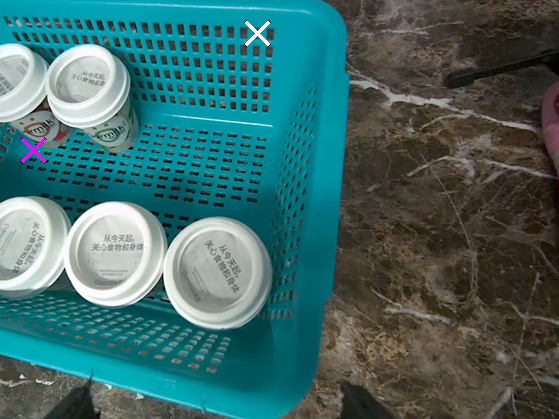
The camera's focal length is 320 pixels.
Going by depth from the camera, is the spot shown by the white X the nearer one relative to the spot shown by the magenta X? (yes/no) Yes.
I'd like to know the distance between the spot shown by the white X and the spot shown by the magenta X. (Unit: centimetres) 26.3
